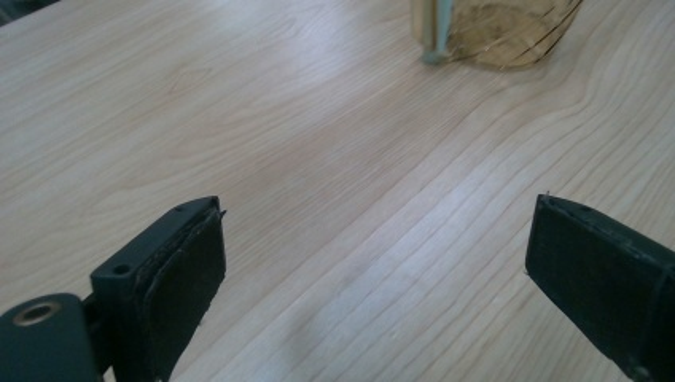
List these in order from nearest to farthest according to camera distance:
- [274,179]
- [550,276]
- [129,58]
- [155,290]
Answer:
[155,290] < [550,276] < [274,179] < [129,58]

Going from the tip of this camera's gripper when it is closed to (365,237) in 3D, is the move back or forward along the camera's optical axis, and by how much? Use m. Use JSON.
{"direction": "forward", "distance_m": 0.046}

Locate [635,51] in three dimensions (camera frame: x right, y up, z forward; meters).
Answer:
(0.178, 0.083, 0.205)

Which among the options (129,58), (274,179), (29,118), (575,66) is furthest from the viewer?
(129,58)

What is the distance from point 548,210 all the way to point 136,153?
208 mm

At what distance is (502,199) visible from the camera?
0.532ft

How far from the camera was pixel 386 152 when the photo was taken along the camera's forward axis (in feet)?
0.603

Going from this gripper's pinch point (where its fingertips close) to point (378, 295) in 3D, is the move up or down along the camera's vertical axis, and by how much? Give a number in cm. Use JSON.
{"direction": "down", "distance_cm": 3.6}

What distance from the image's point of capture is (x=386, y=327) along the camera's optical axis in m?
0.139

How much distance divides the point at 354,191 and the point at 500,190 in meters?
0.070

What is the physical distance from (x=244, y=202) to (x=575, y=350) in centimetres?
15.4

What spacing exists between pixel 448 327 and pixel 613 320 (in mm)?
74

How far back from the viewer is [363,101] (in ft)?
0.673

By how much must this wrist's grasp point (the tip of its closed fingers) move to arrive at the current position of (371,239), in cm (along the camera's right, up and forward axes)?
(0.6, -1.5, 4.5)

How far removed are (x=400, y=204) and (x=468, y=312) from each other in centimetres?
5.6

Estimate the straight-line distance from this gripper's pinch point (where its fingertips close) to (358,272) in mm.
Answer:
47

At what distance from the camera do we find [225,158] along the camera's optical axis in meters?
0.193

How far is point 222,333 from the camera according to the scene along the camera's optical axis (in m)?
0.144

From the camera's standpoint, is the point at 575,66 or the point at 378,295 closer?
the point at 378,295

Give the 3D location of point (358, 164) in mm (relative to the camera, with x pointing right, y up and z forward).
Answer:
(11, 14, 181)

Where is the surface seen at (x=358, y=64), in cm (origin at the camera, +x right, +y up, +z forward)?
(1.4, 8.2, 22.3)

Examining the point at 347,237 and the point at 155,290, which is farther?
the point at 347,237

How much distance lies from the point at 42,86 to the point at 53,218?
12.4 centimetres

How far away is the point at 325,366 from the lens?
0.438 ft

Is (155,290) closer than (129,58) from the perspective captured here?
Yes

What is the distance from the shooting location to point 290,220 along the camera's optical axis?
6.61 inches

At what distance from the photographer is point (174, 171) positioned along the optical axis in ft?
0.628
